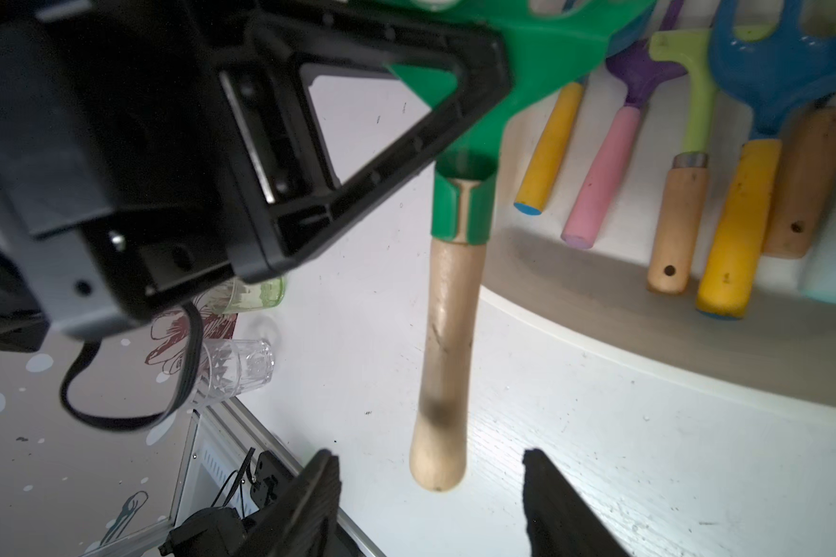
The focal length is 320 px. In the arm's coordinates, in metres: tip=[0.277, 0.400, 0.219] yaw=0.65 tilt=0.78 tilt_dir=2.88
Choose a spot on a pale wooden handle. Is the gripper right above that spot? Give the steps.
Pale wooden handle: pixel (445, 345)
Going straight down, the gripper lands at: (453, 447)
Offset right in the picture ≈ 0.003 m
Offset up in the picture ≈ 0.033 m
Picture right, in the arm's axes = (cos(yaw), sin(yaw)) = (cos(0.65), sin(0.65)) = (0.796, 0.605)
Picture up, in the arm's axes = (-sin(yaw), cos(yaw)) = (-0.605, 0.796)
Move = offset right × picture right + offset up × picture up = 0.003 × (0.796, 0.605) + 0.033 × (-0.605, 0.796) = (-0.018, 0.028) m
Goal = tip + move = (0.277, 0.400) + (-0.018, 0.028) = (0.259, 0.428) m
Length of the move = √((-0.018)² + 0.028²) = 0.033 m
Lined up (within 0.02 m)? 0.033 ≥ 0.02, so no
